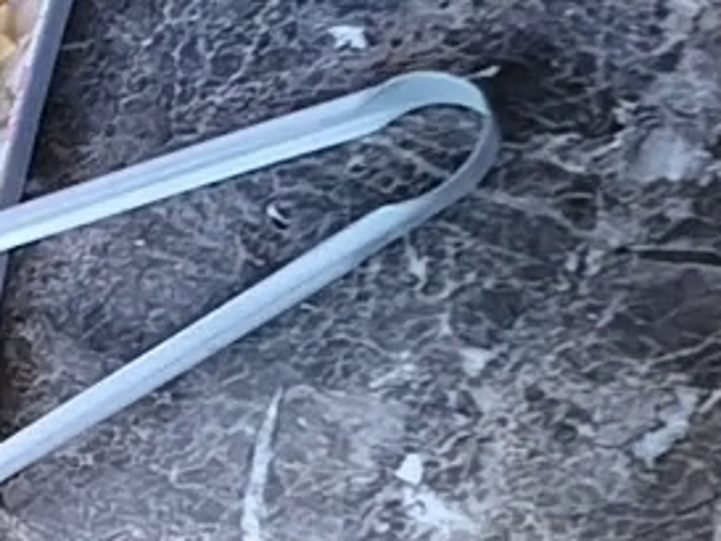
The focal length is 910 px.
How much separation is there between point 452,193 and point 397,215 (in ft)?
0.041

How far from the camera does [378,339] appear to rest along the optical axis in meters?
0.176

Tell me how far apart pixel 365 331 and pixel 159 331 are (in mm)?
48

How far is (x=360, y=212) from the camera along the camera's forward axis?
17.9 centimetres

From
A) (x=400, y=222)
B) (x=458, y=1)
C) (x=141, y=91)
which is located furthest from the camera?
(x=141, y=91)

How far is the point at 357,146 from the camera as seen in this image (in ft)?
0.591

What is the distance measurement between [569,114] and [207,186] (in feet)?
0.256

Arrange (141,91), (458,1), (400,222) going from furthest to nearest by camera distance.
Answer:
(141,91) > (458,1) > (400,222)

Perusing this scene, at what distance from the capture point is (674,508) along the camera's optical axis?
0.154m

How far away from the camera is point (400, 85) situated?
0.152m

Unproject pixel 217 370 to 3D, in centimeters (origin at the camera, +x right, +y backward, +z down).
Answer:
(-3.0, -18.9, 2.1)

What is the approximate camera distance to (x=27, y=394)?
0.208 m

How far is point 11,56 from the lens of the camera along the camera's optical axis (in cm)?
20.8

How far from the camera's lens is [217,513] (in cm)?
18.7

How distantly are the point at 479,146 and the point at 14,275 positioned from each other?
0.120m

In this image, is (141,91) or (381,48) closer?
(381,48)

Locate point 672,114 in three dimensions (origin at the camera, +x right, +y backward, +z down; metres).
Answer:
(0.057, -0.158, -0.028)

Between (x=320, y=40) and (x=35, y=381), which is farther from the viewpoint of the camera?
(x=35, y=381)

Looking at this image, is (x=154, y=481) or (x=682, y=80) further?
(x=154, y=481)

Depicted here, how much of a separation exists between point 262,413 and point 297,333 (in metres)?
0.018

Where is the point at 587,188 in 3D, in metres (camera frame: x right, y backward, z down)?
(0.042, -0.163, -0.015)

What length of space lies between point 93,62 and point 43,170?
0.028 m

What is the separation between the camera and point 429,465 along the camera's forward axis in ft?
0.560
